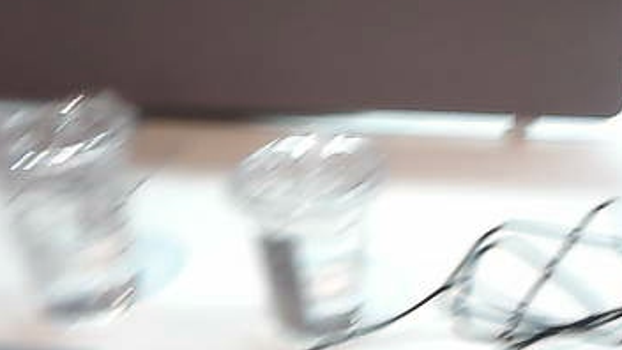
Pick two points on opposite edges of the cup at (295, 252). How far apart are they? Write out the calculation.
Actual size ~ 11.7 cm
Opposite edges: (284, 321), (315, 134)
Apparent size = sqrt((315 - 284)**2 + (321 - 134)**2) = 190 px
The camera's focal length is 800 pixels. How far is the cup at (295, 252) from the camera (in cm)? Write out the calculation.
Distance from the camera = focal length * actual size / apparent size = 800 * 11.7 / 190 = 49.3 cm
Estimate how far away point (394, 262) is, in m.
0.58
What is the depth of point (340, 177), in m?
0.48
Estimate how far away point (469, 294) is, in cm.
54.7
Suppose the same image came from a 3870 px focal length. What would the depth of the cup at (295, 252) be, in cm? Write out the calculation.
Distance from the camera = focal length * actual size / apparent size = 3870 * 11.7 / 190 = 238.3 cm
